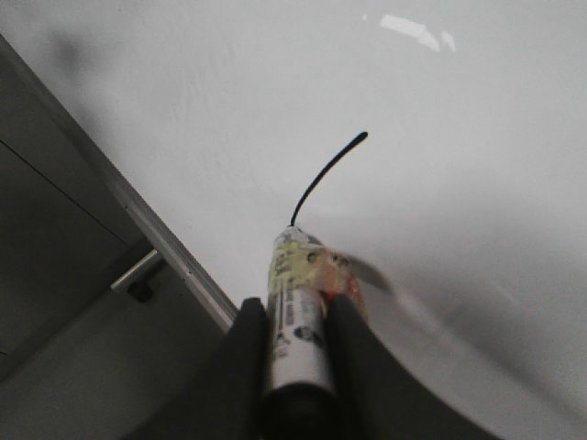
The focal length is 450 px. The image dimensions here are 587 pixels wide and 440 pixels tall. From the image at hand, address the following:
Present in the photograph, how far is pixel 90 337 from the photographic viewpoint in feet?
4.369

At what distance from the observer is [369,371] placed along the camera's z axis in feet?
0.262

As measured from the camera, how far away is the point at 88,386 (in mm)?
1261

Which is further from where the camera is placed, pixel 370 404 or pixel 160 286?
pixel 160 286

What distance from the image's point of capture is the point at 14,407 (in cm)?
128.7

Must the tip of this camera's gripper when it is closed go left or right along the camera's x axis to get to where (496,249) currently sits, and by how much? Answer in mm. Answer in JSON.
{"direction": "right", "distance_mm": 62}

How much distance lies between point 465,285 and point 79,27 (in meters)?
0.353

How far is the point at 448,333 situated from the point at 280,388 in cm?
9.5

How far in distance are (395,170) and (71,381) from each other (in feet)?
4.580

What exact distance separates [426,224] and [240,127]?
11.3 centimetres

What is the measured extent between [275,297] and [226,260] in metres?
0.137

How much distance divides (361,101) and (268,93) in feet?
0.185

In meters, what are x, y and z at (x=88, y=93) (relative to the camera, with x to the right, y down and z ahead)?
(-0.167, -0.093, 0.363)

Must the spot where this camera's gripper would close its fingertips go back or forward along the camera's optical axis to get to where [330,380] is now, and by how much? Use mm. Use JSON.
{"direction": "back", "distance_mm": 30}

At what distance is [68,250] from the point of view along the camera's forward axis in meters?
1.199

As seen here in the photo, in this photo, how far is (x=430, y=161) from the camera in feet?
0.511

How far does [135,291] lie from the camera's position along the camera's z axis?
1.330 meters

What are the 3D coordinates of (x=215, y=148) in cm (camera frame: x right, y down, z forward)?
(-4.5, -3.5, 24.8)

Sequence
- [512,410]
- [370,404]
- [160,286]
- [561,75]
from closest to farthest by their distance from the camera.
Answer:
[370,404], [561,75], [512,410], [160,286]

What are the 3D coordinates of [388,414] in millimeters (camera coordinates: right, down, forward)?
(13, 30, 67)

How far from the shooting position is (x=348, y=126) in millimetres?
181

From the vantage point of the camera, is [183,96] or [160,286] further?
[160,286]

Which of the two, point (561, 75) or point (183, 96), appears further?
point (183, 96)

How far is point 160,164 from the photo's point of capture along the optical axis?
0.294 metres

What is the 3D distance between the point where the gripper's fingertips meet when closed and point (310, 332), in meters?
0.018

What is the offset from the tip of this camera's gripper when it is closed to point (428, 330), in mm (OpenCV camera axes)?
(48, 12, 48)

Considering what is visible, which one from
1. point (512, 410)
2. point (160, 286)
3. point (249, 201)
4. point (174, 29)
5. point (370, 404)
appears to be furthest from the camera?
point (160, 286)
